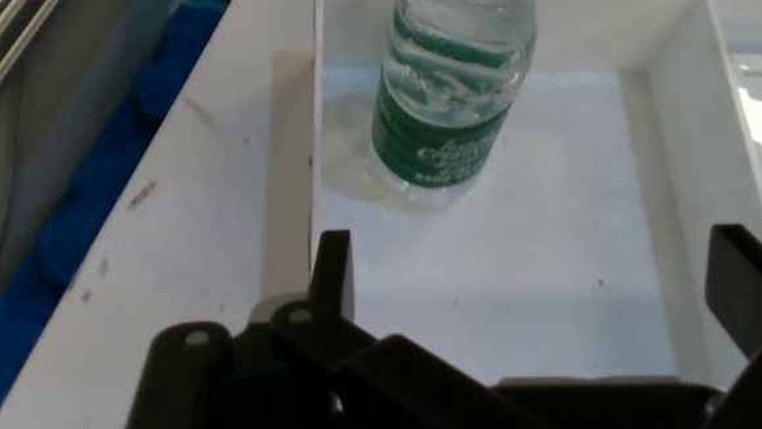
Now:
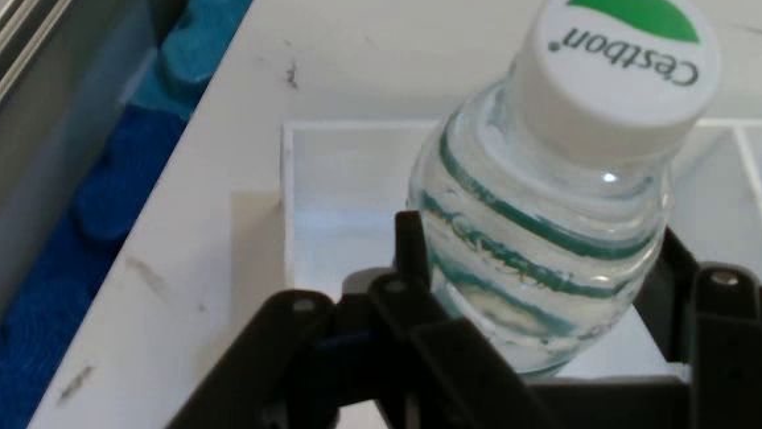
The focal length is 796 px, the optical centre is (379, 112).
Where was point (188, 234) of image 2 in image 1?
[235, 83]
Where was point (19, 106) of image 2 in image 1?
[83, 1]
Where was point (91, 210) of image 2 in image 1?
[148, 93]
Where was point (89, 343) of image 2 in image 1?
[154, 163]
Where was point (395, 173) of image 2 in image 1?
hidden
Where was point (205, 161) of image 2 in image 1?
[249, 25]
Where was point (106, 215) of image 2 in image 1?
[161, 97]
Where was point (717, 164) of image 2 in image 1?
[691, 25]
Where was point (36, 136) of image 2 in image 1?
[97, 32]
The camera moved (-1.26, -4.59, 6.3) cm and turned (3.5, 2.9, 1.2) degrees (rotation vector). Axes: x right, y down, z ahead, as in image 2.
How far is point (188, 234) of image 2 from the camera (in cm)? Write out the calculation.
Same point in image 1: (235, 83)
Lens distortion: small
Corrected for the turn = (235, 83) rotated by (-3.5, -2.9, -1.2) degrees = (193, 135)
Parallax in y = 135 - 234 = -99 px
Pixels from centre = 135 - 112 = 23 px
Depth = (focal length * move down - pixels from centre * move ahead) / parallax = (796 * (-4.59) - 23 * 6.3) / (-99) = (-3653.64 - 144.9) / (-99) = -3798.54 / (-99) = 38.4 cm
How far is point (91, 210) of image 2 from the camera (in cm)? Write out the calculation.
Same point in image 1: (148, 93)
Lens distortion: small
Corrected for the turn = (148, 93) rotated by (-3.5, -2.9, -1.2) degrees = (104, 147)
Parallax in y = 147 - 210 = -63 px
Pixels from centre = 147 - 112 = 35 px
Depth = (focal length * move down - pixels from centre * move ahead) / parallax = (796 * (-4.59) - 35 * 6.3) / (-63) = (-3653.64 - 220.5) / (-63) = -3874.14 / (-63) = 61.5 cm
